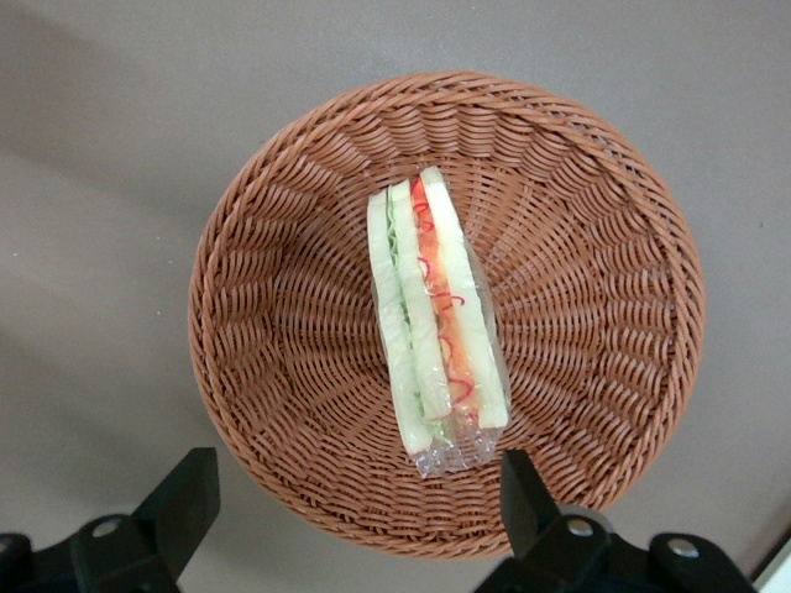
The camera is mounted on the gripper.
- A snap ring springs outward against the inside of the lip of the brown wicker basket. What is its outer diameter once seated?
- 0.273 meters.
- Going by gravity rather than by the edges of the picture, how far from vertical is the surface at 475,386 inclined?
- 52 degrees.
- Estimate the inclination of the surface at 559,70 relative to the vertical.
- 90 degrees.
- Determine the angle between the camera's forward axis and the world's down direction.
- 15 degrees.
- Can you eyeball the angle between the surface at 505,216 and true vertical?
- 84 degrees.
